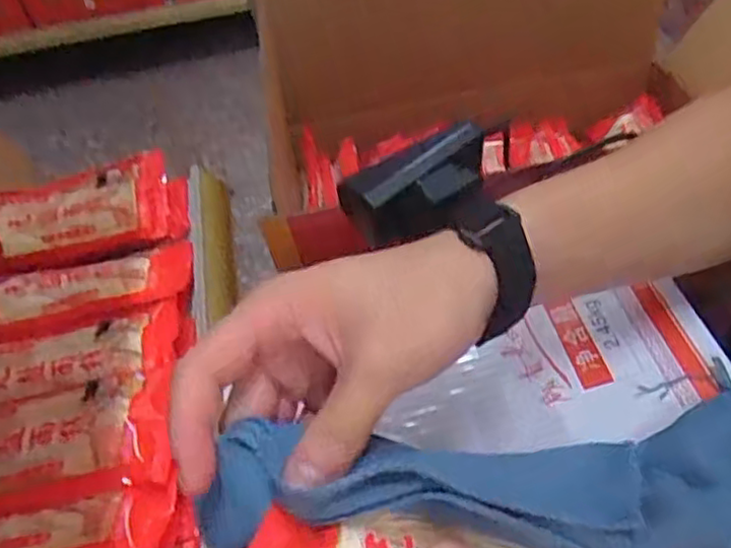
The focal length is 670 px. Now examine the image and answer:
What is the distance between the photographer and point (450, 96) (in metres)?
0.768

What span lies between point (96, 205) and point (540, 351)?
38.6cm

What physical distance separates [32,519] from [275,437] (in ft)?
0.683

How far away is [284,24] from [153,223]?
0.231 m

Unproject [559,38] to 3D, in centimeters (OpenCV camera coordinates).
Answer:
(23.1, -27.9, 77.3)

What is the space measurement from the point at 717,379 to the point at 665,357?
0.093ft

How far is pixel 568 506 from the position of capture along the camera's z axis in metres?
0.235

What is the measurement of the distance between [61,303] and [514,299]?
344 millimetres

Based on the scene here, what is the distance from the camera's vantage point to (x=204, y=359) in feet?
0.819

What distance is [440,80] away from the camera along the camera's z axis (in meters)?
0.754

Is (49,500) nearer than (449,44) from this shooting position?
Yes

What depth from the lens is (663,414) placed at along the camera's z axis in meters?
0.341

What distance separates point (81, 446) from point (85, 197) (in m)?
0.246

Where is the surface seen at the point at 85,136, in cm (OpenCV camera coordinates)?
(-60.7, -30.4, 156.0)

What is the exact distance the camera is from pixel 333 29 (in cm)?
68.5

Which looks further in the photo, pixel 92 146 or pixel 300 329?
pixel 92 146

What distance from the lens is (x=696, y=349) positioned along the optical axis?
350 millimetres

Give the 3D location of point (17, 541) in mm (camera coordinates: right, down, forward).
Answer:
(-180, 141, 379)

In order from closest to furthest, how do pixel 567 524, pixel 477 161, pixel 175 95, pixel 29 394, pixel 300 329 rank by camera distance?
pixel 567 524 → pixel 300 329 → pixel 477 161 → pixel 29 394 → pixel 175 95

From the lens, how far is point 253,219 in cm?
129.0

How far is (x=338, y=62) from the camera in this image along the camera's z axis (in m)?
0.725

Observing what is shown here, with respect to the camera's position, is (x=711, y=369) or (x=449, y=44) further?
(x=449, y=44)

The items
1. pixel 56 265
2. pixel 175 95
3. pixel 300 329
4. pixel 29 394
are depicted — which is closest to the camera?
pixel 300 329
